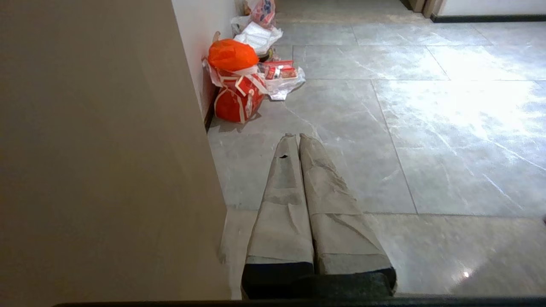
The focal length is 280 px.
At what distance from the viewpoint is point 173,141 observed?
418mm

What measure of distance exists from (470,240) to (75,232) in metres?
0.96

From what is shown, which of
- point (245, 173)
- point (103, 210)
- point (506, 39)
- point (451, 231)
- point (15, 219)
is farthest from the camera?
point (506, 39)

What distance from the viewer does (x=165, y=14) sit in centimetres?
42.5

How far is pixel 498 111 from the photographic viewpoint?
48.40 inches

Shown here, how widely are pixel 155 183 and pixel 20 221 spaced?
179mm

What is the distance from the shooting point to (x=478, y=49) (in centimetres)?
165.5

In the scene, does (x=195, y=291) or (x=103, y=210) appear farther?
(x=195, y=291)

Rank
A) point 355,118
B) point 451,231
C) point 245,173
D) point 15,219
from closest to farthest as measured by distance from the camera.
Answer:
point 15,219
point 451,231
point 245,173
point 355,118

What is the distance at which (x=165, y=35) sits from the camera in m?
0.41

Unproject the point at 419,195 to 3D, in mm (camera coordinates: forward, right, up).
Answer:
(927, 486, -126)

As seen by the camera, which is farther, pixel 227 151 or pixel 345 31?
pixel 345 31

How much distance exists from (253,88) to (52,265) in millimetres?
998

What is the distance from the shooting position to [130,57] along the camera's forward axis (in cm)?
29.5

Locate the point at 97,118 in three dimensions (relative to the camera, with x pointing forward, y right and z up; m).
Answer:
(0.233, -0.148, 0.033)

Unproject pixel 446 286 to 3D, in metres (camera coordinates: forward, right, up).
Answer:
(0.724, 0.452, -0.335)

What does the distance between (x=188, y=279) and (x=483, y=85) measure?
160.9 cm

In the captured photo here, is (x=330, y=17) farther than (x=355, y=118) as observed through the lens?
Yes

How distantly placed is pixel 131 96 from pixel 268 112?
99.9 centimetres

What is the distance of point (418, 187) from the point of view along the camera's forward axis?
3.118ft

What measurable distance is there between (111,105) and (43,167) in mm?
92

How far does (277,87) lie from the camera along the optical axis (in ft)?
4.45

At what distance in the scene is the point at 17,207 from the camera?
0.533ft
